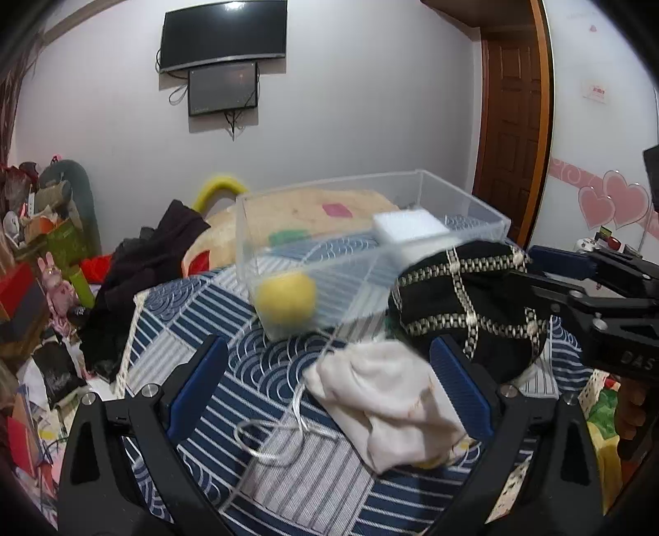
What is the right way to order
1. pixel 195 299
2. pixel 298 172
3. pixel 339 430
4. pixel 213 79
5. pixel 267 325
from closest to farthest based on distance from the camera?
pixel 339 430 → pixel 267 325 → pixel 195 299 → pixel 213 79 → pixel 298 172

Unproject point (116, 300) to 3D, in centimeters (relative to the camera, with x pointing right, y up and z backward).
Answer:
(-54.7, -8.6, -47.2)

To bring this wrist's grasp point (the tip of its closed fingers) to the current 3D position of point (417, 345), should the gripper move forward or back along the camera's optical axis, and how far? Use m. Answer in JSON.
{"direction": "forward", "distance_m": 0.029}

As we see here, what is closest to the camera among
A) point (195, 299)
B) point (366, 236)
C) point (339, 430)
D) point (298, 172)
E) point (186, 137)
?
point (339, 430)

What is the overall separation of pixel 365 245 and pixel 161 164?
1.467 m

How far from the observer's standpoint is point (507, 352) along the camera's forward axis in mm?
117

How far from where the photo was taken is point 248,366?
18.5 cm

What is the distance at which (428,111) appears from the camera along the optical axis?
1.611 meters

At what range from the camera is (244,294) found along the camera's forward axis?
0.246m

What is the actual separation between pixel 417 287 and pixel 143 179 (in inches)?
64.28

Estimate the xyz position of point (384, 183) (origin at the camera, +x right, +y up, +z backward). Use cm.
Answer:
(7.2, 11.1, -32.1)

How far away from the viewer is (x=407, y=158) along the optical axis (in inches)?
69.83

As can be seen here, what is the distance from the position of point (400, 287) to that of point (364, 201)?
17.0cm

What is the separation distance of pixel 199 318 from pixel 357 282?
15.5 cm

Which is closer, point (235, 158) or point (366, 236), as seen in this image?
point (366, 236)

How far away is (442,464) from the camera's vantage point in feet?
0.372

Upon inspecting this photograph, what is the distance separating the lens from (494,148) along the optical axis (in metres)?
1.692

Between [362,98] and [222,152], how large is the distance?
970 millimetres

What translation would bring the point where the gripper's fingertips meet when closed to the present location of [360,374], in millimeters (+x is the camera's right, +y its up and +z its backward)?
(19, -33, -17)

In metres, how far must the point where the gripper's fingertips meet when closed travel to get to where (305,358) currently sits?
0.076

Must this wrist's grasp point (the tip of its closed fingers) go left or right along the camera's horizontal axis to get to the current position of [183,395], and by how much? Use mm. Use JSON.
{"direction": "left", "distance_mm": 47}

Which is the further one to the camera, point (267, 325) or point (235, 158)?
point (235, 158)

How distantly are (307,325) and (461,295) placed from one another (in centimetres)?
12.1

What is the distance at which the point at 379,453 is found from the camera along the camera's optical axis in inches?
4.36

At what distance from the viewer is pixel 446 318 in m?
0.144

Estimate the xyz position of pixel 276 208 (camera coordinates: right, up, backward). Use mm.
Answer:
(-64, 70, -294)

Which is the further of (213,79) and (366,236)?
(213,79)
